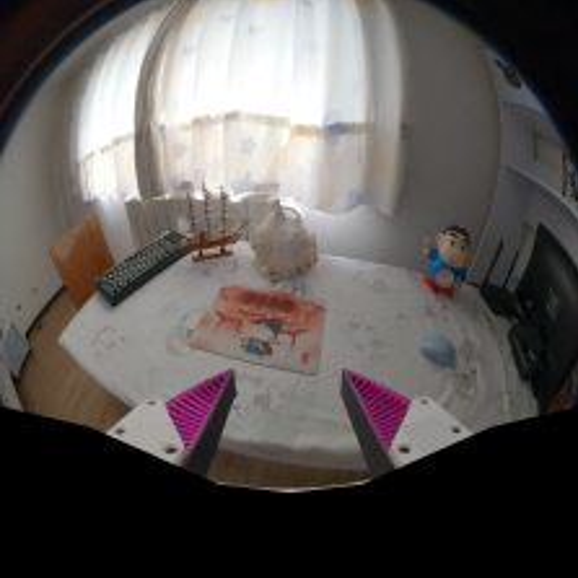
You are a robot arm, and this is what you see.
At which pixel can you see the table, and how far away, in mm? column 156, row 348, 396 mm
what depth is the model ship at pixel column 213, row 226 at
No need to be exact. About 612 mm
